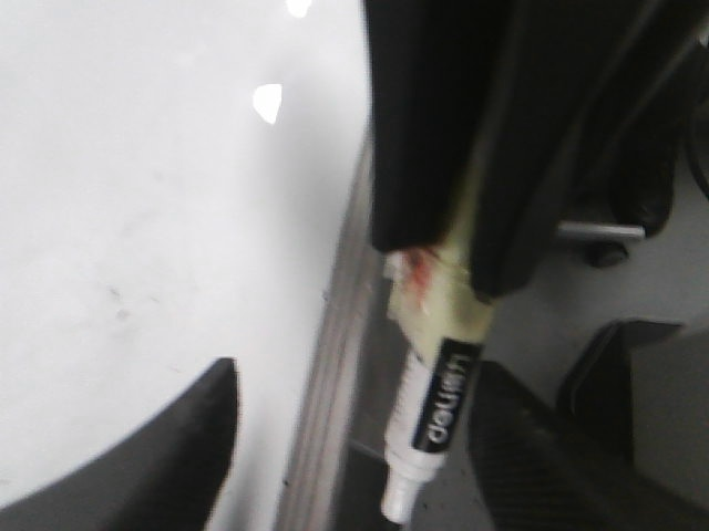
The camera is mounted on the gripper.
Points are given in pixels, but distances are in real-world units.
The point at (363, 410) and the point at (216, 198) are 92 millimetres apart.
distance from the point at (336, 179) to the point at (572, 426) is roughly 148 millimetres
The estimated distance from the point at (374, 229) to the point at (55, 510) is 72 millimetres.
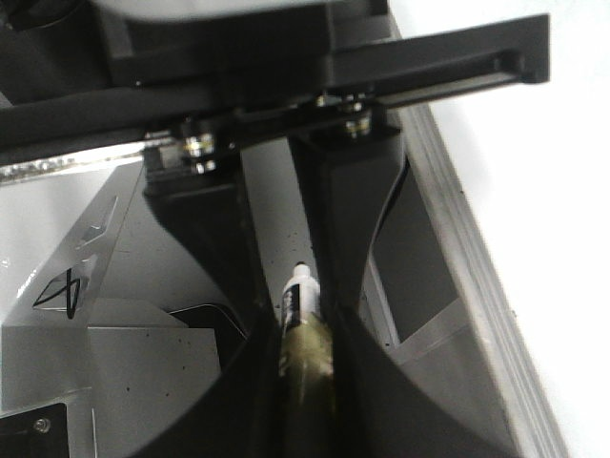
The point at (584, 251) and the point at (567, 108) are 69 millimetres apart.
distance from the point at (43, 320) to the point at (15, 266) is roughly 78 millimetres
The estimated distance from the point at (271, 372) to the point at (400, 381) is 23 millimetres.
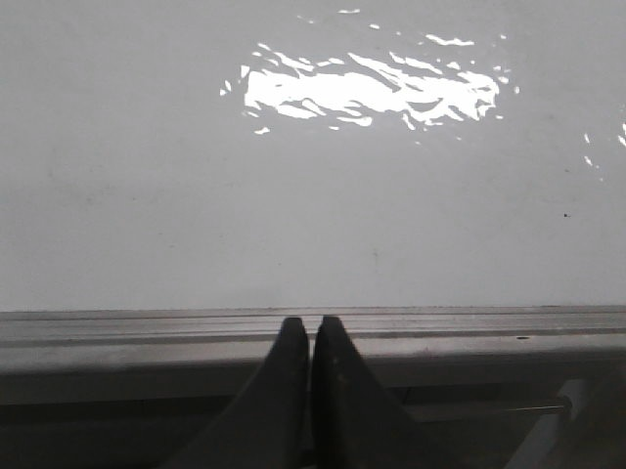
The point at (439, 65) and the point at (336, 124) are 52 millimetres apart.
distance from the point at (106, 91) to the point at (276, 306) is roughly 97 millimetres
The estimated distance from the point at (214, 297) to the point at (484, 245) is 106 millimetres.
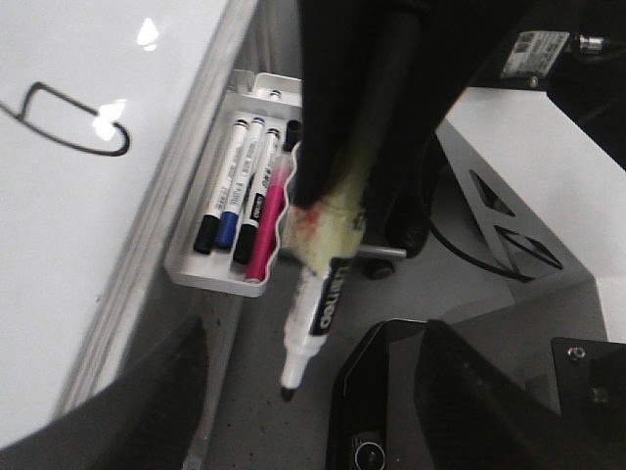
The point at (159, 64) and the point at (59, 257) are 120 millimetres apart.
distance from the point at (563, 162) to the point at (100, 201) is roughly 393 millimetres
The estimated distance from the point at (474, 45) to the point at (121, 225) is 173 millimetres.
